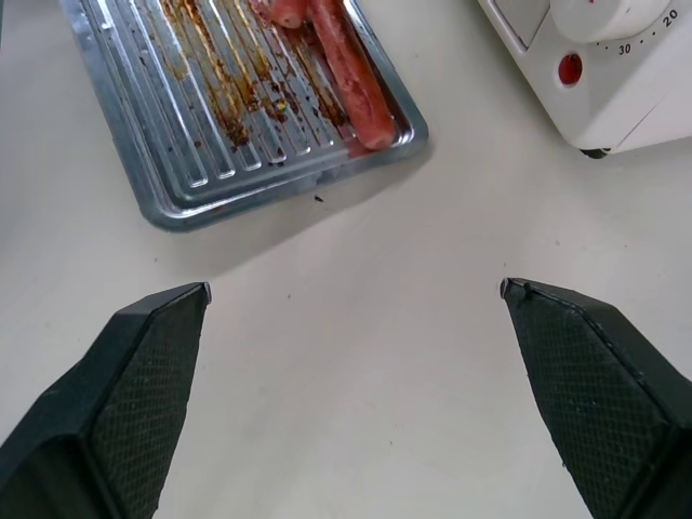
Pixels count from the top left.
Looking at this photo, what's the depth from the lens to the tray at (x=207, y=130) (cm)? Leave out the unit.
21
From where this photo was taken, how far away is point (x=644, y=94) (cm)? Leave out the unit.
18
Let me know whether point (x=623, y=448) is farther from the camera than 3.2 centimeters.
Yes.
